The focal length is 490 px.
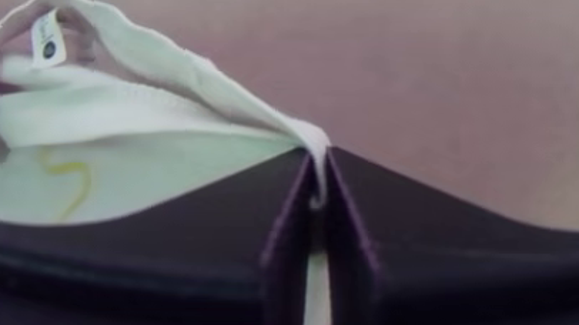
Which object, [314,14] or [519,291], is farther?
[314,14]

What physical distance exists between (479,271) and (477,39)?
0.686 ft

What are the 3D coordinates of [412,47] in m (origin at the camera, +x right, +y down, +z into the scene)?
(0.060, -0.054, 0.226)

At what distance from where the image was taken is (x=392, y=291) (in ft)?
0.132

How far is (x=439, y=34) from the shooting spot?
225 millimetres

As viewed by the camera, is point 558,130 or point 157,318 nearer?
point 157,318

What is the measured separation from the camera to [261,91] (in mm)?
233

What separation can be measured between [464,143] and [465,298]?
190 mm

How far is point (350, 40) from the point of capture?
230 mm

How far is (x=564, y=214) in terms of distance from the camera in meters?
0.208

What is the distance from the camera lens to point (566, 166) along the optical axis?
0.210 metres

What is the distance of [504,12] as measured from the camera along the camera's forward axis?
0.728 ft

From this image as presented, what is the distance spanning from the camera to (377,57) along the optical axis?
0.748 ft

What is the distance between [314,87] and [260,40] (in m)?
0.036

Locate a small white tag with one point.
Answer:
(49, 40)

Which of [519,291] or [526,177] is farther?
[526,177]

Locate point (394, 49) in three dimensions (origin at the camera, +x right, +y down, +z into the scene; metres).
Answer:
(0.050, -0.054, 0.227)
